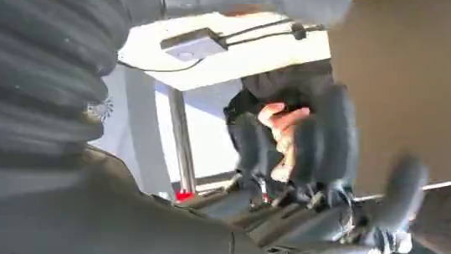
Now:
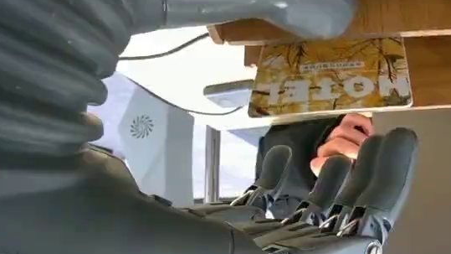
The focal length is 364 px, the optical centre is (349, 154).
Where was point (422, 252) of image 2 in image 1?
[387, 153]
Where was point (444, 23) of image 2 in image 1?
out of view
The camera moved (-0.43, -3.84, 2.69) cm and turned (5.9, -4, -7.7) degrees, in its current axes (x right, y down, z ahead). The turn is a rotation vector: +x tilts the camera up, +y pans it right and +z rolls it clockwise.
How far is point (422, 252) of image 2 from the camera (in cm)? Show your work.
Same point in image 1: (387, 153)
Lens distortion: small
With the camera's turn undone = (387, 153) rotated by (-5.9, 4, 7.7) degrees = (410, 198)
Disparity in y = 198 − 252 = -54 px
Pixels from centre = 198 − 154 = 44 px
Depth = (focal length × move down − pixels from centre × move ahead) / disparity = (364 × (-3.84) − 44 × 2.69) / (-54) = (-1397.76 − 118.36) / (-54) = -1516.12 / (-54) = 28.1 cm
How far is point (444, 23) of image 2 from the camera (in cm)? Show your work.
Same point in image 1: out of view, so can't triangulate
Depth ≈ 13.1 cm
